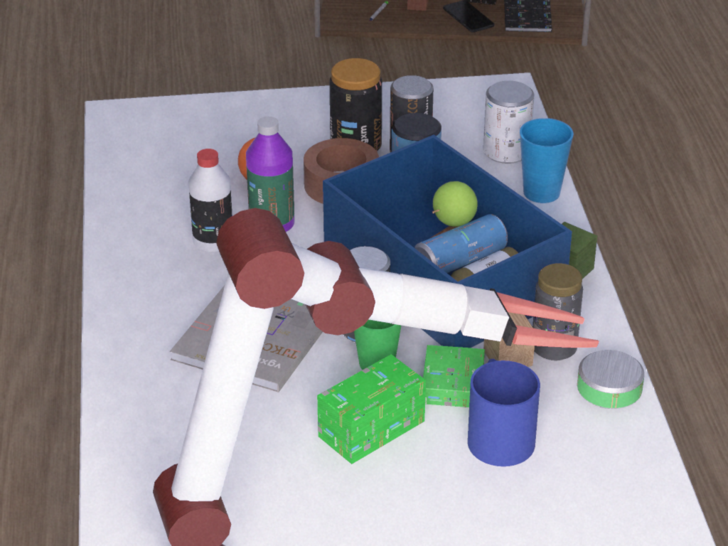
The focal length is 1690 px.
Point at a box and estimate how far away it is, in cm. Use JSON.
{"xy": [450, 374], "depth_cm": 219.3}
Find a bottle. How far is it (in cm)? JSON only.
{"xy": [209, 200], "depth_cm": 239.5}
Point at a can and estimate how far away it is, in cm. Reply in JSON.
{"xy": [466, 243], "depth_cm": 232.5}
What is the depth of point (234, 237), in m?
1.673
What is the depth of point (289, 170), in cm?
243.4
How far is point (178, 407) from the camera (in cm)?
218.4
